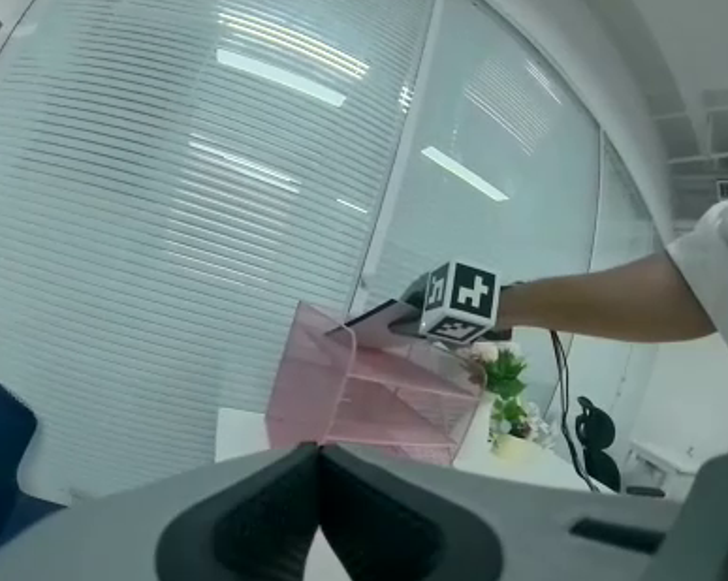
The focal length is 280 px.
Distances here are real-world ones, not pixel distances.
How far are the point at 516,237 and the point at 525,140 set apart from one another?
0.379 metres

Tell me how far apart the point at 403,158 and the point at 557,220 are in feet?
2.454

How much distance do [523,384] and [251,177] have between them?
32.96 inches

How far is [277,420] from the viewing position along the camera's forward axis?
1.614 ft

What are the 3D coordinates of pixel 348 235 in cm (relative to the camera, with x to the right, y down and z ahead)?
(-3.5, -13.3, 68.6)

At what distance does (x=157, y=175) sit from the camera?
1.595ft

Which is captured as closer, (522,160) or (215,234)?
(215,234)

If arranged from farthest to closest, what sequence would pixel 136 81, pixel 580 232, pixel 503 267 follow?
pixel 580 232
pixel 503 267
pixel 136 81

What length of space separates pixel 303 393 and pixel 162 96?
0.693 meters

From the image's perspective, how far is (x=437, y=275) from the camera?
13.33 inches

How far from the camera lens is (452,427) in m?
0.434

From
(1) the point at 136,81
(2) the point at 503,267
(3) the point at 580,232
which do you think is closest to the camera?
(1) the point at 136,81

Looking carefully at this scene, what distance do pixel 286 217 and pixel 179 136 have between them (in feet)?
0.991

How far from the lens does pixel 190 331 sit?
0.541 m

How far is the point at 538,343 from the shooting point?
1034mm

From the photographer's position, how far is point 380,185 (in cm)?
71.1

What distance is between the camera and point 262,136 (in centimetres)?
57.8

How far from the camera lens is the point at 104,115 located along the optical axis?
414mm

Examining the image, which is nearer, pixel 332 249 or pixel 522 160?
pixel 332 249

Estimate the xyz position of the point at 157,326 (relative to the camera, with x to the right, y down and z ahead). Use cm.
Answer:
(-44.1, 7.3, 50.8)

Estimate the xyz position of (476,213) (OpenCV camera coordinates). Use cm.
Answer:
(34.5, -23.5, 84.7)

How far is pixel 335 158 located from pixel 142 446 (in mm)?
845

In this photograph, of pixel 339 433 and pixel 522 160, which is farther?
pixel 522 160
